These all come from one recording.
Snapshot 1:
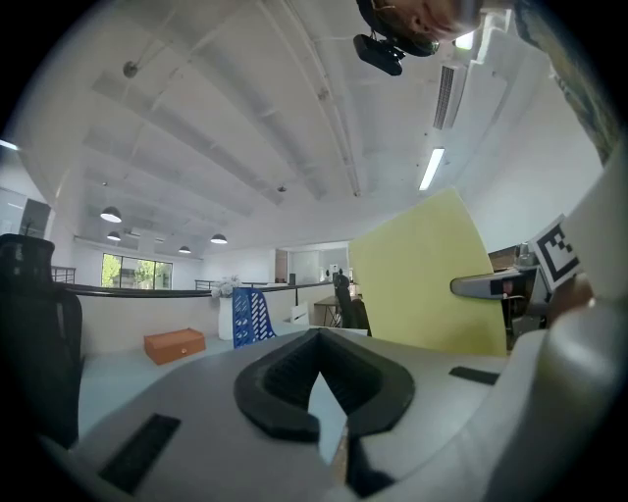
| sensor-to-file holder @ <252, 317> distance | 0.54 m |
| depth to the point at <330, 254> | 5.91 m |
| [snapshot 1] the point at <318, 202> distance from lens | 4.29 m |
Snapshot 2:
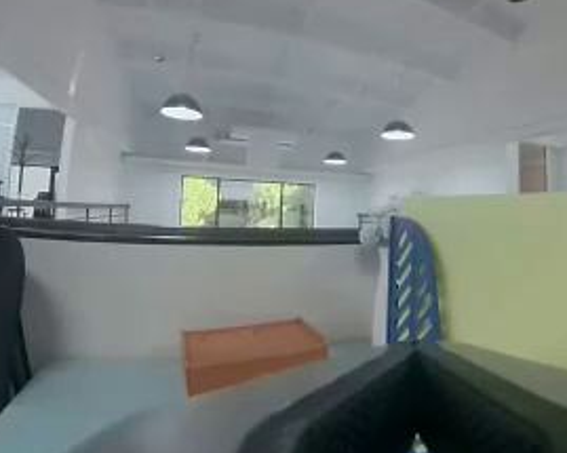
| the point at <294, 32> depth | 3.92 m |
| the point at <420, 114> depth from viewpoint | 5.19 m |
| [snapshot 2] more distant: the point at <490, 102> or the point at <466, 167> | the point at <466, 167> |
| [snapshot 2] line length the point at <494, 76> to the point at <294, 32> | 2.94 m |
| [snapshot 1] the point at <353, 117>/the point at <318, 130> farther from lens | the point at <318, 130> |
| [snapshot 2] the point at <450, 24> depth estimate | 3.21 m |
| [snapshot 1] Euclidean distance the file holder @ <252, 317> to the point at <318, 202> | 4.16 m |
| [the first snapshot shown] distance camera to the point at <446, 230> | 0.20 m |
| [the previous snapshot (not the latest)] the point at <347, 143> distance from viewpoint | 2.11 m |
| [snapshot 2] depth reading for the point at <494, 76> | 3.49 m |
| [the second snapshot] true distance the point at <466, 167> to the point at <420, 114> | 1.45 m |
